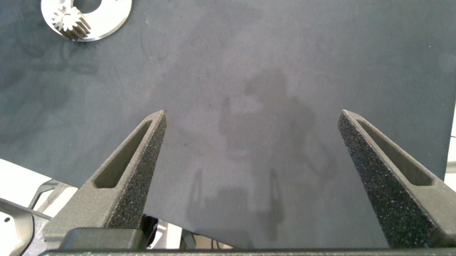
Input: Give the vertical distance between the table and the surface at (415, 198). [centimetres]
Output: 25.3
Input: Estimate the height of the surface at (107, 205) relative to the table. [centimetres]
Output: 25.3
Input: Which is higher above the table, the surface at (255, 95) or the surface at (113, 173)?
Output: surface at (113, 173)
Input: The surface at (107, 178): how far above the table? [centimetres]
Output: 24.2
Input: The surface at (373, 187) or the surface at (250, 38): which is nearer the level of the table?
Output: surface at (250, 38)
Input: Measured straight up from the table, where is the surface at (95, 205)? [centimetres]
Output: 25.3
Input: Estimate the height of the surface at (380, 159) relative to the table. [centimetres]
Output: 23.9
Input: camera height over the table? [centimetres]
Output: 32.9
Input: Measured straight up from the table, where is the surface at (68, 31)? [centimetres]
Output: 2.2
